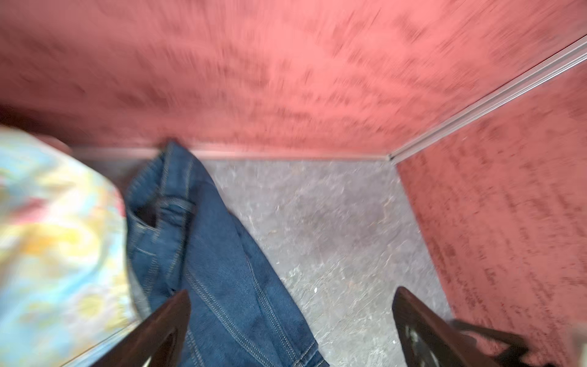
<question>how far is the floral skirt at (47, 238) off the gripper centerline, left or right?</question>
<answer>About 24.7cm left.</answer>
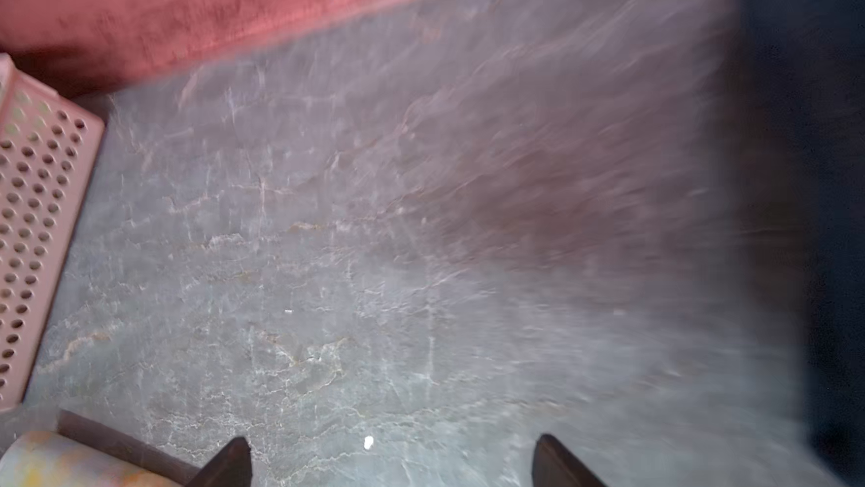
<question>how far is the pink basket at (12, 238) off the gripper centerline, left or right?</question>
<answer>About 36.8cm left.</answer>
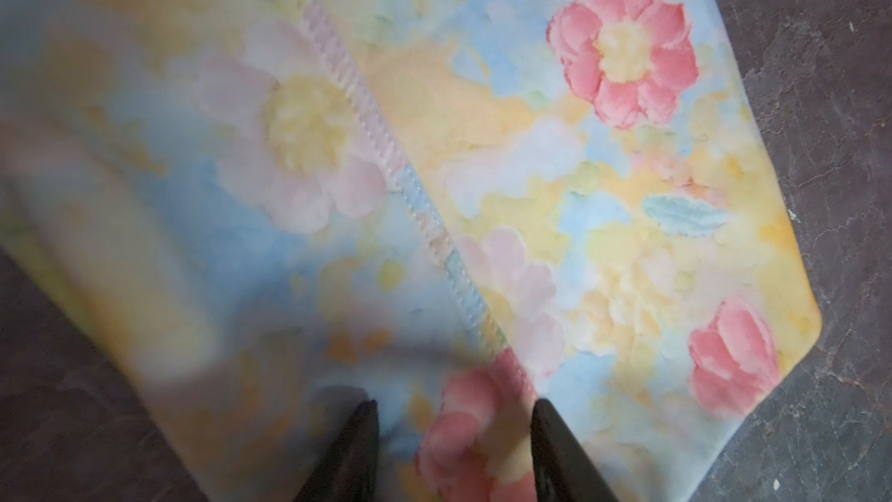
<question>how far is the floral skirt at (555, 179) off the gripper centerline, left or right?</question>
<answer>About 3.2cm right.</answer>
